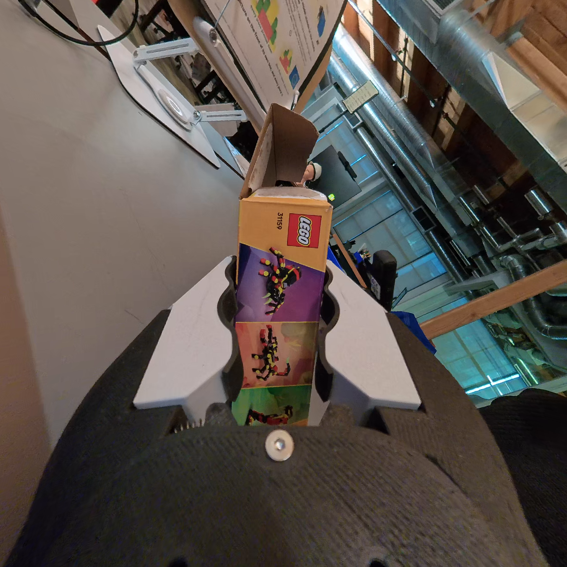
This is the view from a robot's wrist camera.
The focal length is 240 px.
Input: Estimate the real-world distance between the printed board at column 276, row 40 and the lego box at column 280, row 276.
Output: 46.5 cm
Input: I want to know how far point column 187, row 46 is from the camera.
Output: 34.3 cm
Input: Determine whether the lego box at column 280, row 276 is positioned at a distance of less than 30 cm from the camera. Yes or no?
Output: Yes
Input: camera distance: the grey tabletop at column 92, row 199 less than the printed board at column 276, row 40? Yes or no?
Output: Yes
